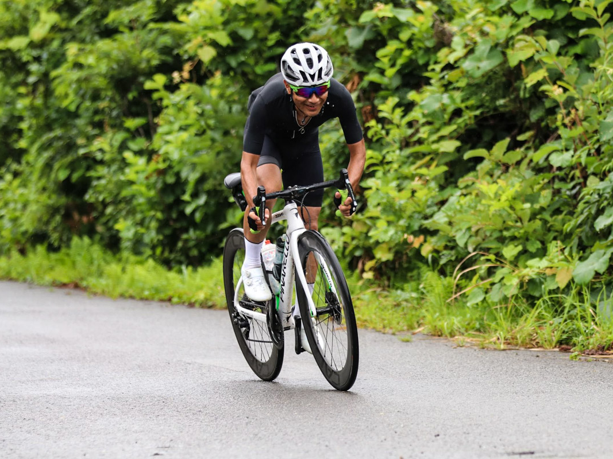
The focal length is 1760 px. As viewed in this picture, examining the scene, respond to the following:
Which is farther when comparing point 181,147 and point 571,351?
point 181,147

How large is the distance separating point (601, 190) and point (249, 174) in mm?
3764

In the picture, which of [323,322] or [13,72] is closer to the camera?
[323,322]

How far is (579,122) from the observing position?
49.3ft

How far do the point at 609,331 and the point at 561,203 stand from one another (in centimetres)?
268

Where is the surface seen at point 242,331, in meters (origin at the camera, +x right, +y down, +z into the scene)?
(-0.46, 0.73, 12.64)

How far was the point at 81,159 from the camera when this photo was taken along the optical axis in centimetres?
2883

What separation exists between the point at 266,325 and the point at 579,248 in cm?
404

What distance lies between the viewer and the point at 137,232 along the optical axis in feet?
83.2

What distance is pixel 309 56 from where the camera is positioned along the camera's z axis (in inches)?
408

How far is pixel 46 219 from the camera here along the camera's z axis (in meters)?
29.7

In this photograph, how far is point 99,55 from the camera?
83.2 feet

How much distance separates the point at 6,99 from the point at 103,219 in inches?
269

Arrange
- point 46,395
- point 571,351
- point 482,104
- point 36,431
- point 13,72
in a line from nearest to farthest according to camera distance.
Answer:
point 36,431, point 46,395, point 571,351, point 482,104, point 13,72

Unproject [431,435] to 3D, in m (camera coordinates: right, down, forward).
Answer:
(0.59, 0.98, 8.34)

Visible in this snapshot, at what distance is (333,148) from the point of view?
1936cm

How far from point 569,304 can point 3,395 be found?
4.64 metres

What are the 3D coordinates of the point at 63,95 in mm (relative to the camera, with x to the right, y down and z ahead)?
(-3988, -2201, 28906)

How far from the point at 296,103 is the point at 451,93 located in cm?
671

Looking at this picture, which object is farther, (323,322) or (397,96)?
(397,96)

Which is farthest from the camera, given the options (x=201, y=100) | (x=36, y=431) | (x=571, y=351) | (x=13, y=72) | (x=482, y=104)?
(x=13, y=72)

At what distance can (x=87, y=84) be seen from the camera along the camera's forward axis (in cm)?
2620

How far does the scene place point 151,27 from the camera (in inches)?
975
